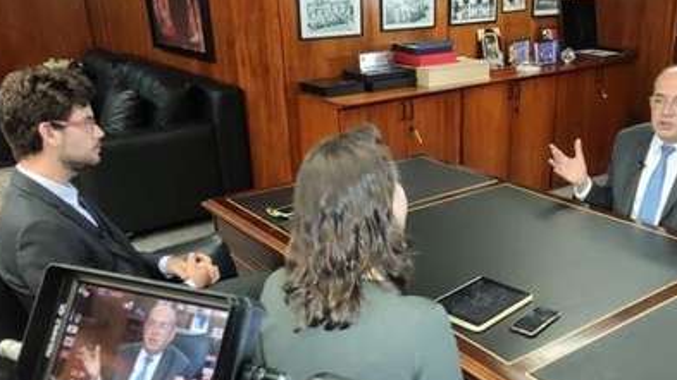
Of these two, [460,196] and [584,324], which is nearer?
[584,324]

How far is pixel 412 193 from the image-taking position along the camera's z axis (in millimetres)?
2307

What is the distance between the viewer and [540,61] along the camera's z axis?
14.9ft

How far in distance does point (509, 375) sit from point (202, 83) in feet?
11.4

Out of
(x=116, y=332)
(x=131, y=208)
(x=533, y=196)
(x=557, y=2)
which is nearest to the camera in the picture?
(x=116, y=332)

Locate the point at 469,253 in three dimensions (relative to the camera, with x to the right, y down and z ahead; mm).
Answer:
(366, 177, 1779)

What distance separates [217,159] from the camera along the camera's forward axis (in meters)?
4.18

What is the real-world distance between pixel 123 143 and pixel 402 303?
2.98 meters

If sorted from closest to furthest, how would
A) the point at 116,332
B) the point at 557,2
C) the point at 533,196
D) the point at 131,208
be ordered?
the point at 116,332 → the point at 533,196 → the point at 131,208 → the point at 557,2

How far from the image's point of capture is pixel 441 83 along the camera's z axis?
3.90 m

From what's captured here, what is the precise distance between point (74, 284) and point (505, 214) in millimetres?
1449

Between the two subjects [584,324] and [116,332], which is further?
[584,324]

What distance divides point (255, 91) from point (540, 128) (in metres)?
1.89

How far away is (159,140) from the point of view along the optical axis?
3921 mm

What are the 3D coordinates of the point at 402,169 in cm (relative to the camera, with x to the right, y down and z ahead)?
(26, -8, 260)

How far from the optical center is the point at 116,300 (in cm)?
86

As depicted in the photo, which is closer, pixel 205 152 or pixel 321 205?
pixel 321 205

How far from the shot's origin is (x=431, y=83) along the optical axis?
152 inches

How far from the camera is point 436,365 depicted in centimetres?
111

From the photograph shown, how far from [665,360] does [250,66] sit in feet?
10.6

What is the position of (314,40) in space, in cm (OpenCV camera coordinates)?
(-12, -85, 390)

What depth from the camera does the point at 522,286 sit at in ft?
5.15

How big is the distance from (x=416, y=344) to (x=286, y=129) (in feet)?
9.57
